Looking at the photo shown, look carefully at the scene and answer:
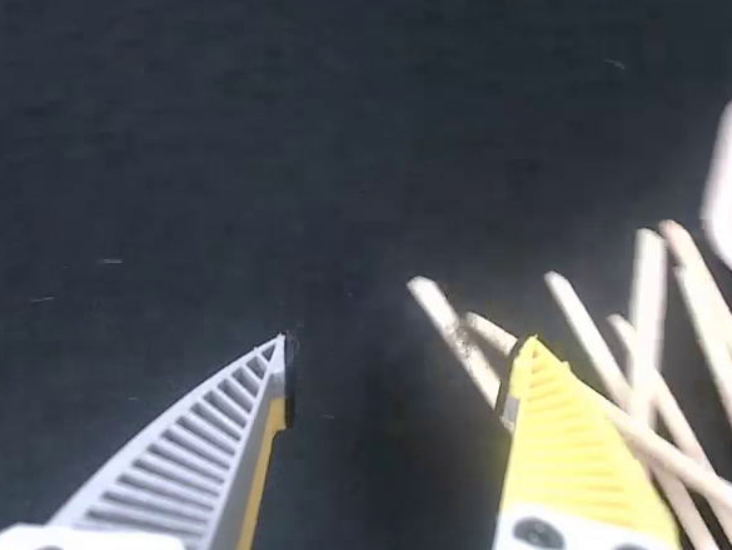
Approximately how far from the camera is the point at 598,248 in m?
0.188

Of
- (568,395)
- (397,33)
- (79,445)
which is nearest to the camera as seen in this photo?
(568,395)

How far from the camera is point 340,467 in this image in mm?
161

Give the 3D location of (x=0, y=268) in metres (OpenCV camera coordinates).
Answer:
(-0.111, -0.002, 0.171)

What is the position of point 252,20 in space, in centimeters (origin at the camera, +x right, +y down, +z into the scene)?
(-4.1, -9.1, 20.4)

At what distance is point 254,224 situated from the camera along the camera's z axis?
18.1 cm

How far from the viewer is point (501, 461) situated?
16.5cm

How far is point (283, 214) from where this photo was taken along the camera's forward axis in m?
0.183

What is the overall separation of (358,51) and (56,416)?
0.502 feet

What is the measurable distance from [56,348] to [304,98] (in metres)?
0.112

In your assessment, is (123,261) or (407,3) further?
(407,3)

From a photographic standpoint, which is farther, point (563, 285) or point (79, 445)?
point (563, 285)

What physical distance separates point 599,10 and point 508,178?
0.083 meters

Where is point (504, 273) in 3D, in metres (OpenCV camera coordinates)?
(0.044, 0.000, 0.183)

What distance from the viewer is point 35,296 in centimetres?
16.9

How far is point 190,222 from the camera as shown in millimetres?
180

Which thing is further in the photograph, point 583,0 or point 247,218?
point 583,0

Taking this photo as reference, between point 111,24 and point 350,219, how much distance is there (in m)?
0.111

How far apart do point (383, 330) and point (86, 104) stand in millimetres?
124

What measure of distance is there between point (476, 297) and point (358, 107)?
7.7 cm

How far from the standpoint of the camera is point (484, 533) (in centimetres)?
16.0

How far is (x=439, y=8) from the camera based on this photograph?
213 millimetres

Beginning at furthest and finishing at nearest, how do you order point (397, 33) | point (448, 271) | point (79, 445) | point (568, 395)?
1. point (397, 33)
2. point (448, 271)
3. point (79, 445)
4. point (568, 395)
